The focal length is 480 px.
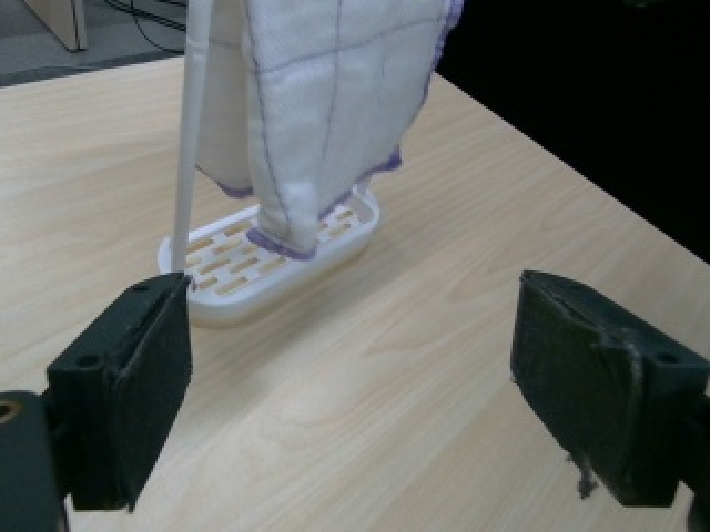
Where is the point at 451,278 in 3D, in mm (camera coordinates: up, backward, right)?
(-9, -368, 71)

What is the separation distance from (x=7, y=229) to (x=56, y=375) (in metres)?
0.280

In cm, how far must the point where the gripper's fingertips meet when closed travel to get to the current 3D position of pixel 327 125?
10.6

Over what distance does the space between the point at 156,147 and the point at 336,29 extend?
0.236 metres

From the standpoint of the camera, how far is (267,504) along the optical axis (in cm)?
22.7

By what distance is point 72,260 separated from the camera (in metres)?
0.278

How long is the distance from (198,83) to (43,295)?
0.547ft

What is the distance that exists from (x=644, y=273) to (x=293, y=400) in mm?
350

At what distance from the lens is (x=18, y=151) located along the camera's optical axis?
0.319m

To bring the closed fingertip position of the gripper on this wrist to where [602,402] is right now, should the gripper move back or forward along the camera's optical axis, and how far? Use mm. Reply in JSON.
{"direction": "back", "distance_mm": 38}

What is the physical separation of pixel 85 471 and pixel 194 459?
183 mm

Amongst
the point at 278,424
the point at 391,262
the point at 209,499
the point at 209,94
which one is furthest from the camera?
the point at 391,262

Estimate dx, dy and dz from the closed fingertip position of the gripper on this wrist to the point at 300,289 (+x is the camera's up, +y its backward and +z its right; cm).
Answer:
(-0.8, -20.3, -3.6)

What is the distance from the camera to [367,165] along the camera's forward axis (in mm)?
250

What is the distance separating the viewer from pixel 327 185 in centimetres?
21.8

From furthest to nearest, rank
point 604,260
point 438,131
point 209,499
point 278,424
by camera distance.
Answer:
1. point 438,131
2. point 604,260
3. point 278,424
4. point 209,499

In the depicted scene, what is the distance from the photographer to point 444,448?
0.277 m

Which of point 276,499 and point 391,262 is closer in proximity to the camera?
point 276,499

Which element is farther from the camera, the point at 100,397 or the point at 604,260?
the point at 604,260

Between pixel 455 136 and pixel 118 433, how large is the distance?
0.493 metres

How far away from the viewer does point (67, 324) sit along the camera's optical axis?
25.2 centimetres

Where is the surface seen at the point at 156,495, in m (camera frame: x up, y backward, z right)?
(-0.106, -0.214, -0.092)

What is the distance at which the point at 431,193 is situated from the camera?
0.430 metres

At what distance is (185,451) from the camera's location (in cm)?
23.1

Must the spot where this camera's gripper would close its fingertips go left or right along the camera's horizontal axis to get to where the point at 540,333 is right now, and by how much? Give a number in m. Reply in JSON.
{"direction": "right", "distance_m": 0.034}

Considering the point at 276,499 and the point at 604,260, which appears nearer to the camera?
the point at 276,499

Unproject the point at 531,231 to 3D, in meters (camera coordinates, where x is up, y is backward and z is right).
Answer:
(0.030, -0.439, 0.154)
